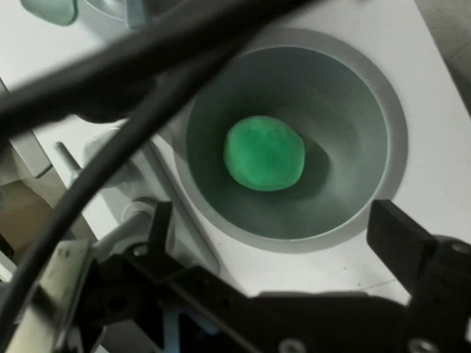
Quick check: width of the green sponge seen at 264,146? (in cm) Roughly is fine. Number only.
=> 6
What's the camera depth reading for the green sponge seen at 264,146? (in cm) Roughly is fine. Number only.
=> 27
